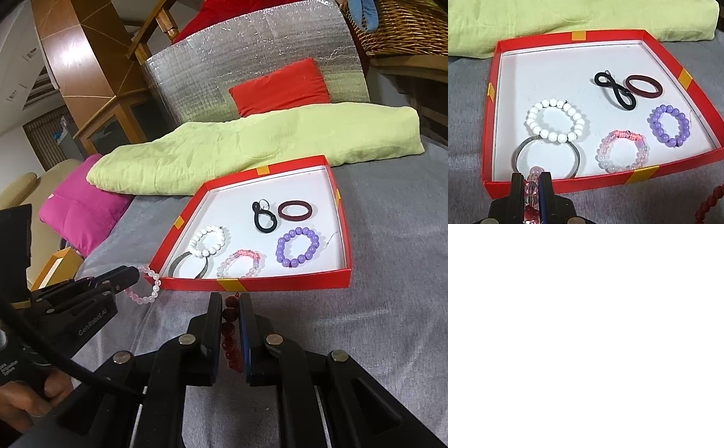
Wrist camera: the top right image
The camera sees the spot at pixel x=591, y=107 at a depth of 10.9 in.
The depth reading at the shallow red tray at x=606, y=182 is 7.6 in.
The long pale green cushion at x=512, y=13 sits 13.9 in from the camera.
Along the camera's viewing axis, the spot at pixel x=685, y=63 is 15.5 in out.
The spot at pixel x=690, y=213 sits 7.5 in from the camera.
